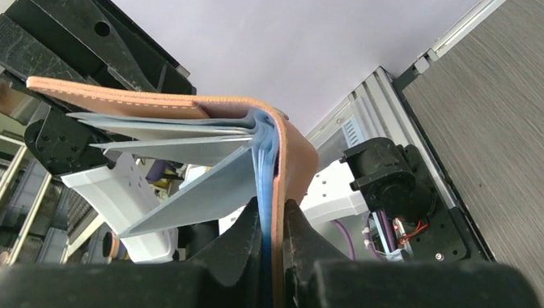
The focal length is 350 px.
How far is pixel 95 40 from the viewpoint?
0.184 metres

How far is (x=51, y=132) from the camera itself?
295mm

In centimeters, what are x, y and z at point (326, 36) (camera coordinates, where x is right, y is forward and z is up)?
(10.1, 64.8, 21.5)

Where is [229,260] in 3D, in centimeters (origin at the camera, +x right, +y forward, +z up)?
(-1.0, 8.1, -2.5)

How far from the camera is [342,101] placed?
2.491 feet

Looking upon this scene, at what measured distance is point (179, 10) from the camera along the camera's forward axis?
58.8cm

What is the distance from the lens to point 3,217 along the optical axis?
10.953 ft

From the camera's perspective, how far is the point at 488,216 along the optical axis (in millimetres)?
427

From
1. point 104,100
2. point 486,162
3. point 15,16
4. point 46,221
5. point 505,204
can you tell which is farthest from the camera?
point 46,221

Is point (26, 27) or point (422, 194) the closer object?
point (26, 27)

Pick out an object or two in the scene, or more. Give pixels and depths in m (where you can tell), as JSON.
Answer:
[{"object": "card holder", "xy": [175, 102], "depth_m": 0.119}, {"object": "light blue pockets", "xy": [200, 203]}]

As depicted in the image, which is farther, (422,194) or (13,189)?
(13,189)

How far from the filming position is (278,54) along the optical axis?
2.184 ft

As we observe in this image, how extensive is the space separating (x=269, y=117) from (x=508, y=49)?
1.704 feet

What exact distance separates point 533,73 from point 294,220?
0.489 meters

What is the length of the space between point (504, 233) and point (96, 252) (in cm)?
377.8

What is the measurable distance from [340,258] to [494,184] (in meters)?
0.439

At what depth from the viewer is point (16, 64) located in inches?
7.07
